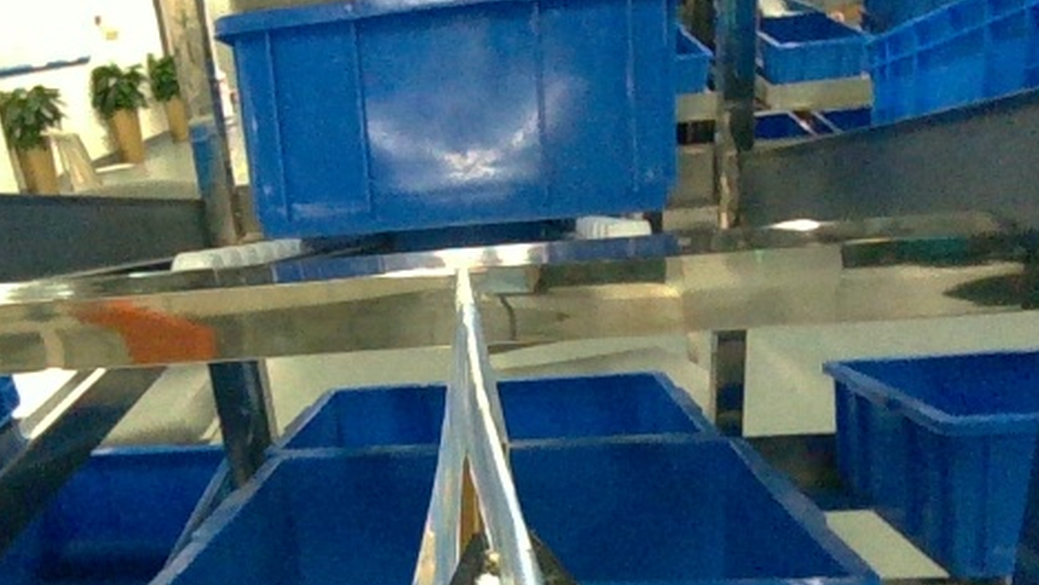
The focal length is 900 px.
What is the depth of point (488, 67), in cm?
66.0
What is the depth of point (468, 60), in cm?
66.0
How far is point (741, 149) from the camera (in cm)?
106.5
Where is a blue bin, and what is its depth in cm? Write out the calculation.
Pixel: (410, 111)
Edge pixels: (247, 128), (673, 87)
Apparent size = sqrt((673 - 247)**2 + (128 - 87)**2) = 428 px
Real size ~ 32.5 cm
Distance = focal length * real size / apparent size = 900 * 32.5 / 428 = 68.3 cm
